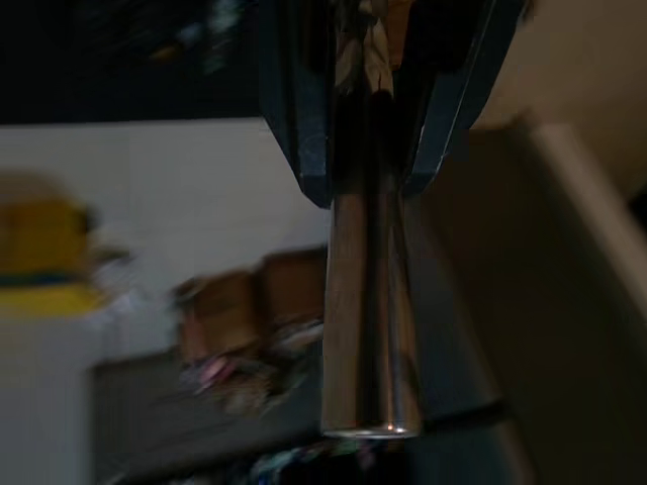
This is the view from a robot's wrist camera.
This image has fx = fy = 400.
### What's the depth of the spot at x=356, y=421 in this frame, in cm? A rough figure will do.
about 6 centimetres

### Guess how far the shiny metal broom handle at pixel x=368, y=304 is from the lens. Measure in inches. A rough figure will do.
about 3 inches

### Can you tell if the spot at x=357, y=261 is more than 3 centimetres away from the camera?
yes

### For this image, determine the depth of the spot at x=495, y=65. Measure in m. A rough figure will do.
about 0.06 metres

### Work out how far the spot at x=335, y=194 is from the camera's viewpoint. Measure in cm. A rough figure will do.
about 8 centimetres

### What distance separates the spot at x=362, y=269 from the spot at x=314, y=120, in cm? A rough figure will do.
about 3 centimetres

